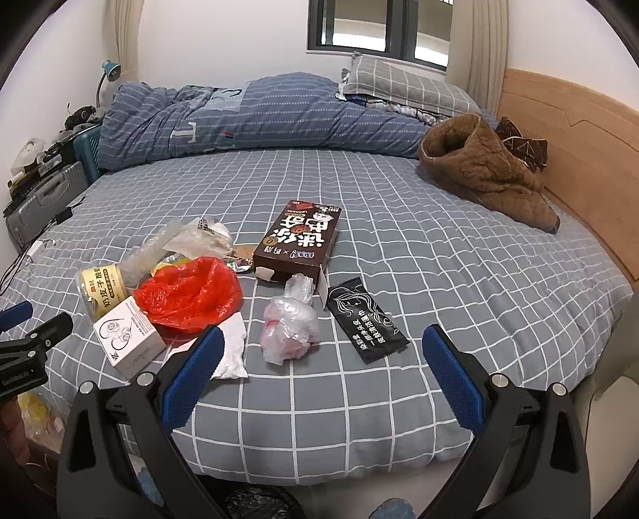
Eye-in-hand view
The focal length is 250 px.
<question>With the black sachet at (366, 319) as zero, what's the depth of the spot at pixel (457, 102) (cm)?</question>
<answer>50.5 cm.</answer>
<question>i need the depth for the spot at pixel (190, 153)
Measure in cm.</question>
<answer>84.3 cm.</answer>
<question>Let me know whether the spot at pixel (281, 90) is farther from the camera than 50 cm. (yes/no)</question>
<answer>Yes.</answer>
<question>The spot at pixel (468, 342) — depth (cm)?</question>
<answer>26.0 cm.</answer>
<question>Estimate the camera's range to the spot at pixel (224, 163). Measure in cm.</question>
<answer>75.5 cm.</answer>
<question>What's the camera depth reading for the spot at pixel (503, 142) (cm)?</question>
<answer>65.5 cm.</answer>
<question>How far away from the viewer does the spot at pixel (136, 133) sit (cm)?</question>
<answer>69.1 cm.</answer>
